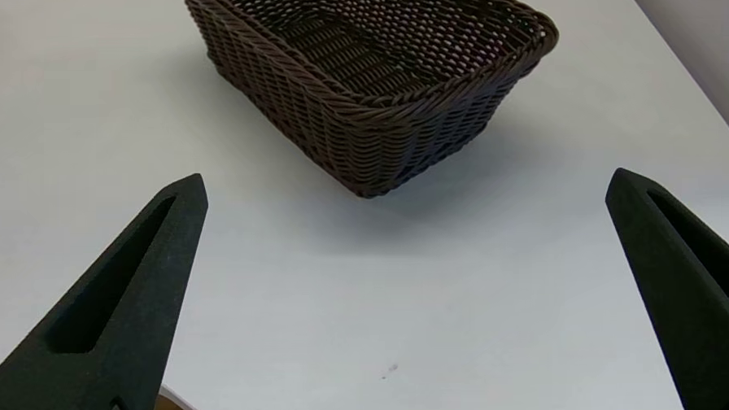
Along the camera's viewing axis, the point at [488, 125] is 0.44 m out.
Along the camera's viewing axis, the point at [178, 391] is 0.27 m out.
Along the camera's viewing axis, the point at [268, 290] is 0.31 m out.
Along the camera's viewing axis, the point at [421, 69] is 0.48 m out.
